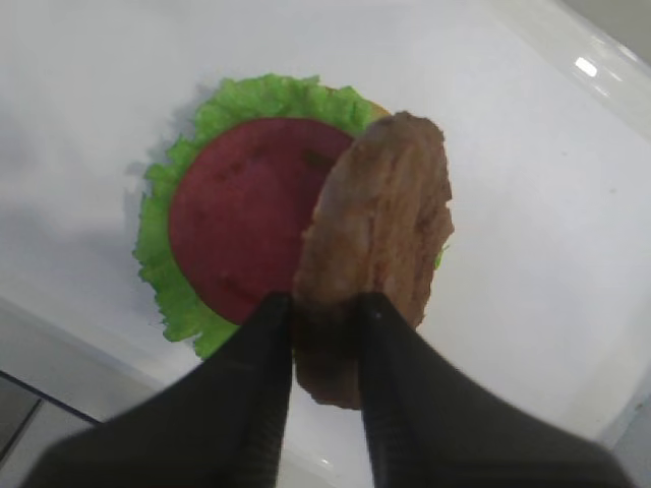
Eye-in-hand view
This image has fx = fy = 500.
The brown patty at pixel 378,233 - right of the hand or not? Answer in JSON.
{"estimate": true}
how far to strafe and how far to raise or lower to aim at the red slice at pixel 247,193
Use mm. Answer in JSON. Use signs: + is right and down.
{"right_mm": -30, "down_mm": -12}
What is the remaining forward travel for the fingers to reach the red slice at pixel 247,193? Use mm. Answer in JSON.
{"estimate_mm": 75}
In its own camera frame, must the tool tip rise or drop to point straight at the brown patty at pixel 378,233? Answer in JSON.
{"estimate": "up"}
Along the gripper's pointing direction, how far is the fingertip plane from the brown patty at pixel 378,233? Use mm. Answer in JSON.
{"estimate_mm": 8}
